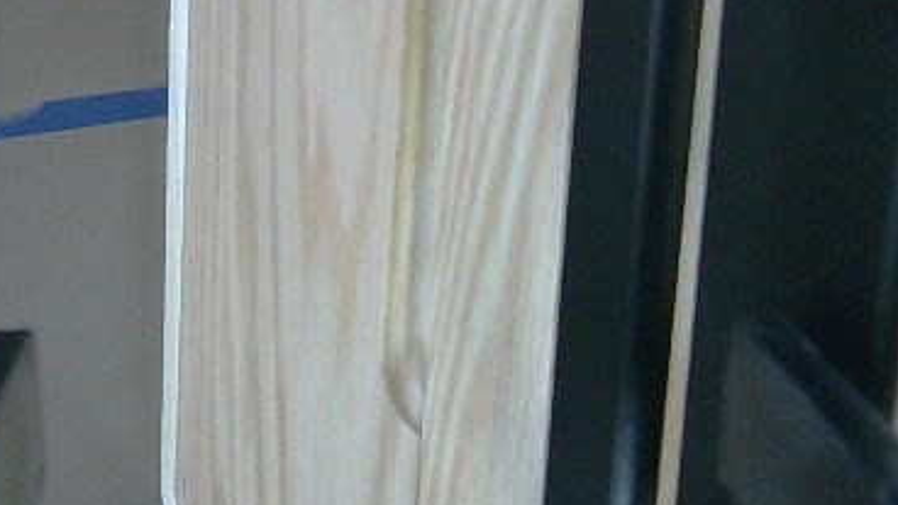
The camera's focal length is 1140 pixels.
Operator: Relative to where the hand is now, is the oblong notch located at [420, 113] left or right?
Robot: Right
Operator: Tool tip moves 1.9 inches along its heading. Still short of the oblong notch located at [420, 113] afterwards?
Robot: Yes
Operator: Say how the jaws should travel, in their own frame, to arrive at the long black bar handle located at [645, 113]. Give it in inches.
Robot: Right 1.1 inches, up 1.6 inches, back 0.9 inches
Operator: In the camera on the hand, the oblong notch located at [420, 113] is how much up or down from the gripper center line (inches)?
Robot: Up 0.7 inches
